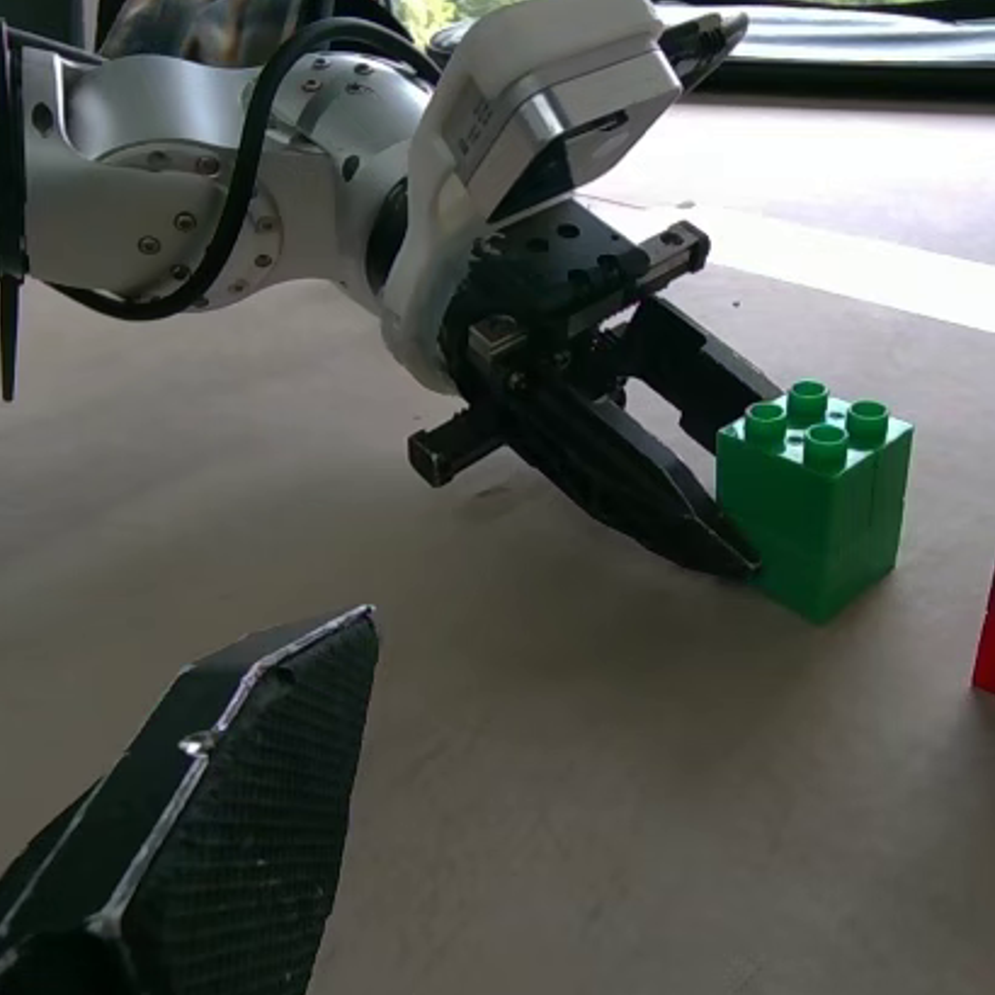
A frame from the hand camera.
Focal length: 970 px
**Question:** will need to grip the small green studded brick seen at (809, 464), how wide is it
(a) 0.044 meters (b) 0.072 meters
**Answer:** a

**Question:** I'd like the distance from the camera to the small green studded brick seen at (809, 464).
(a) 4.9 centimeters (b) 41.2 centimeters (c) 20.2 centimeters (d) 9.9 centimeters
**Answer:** c

